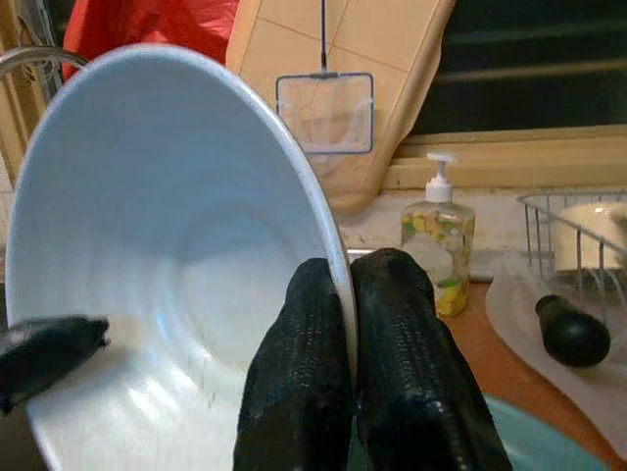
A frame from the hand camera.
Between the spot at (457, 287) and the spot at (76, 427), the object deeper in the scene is the spot at (457, 287).
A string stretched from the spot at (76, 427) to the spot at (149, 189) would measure 103mm.
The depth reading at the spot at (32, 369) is 151mm.
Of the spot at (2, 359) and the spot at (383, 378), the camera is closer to the spot at (383, 378).
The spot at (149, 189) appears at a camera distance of 163mm.
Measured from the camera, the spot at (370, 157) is 534mm away.
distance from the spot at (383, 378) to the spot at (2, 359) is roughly 154mm
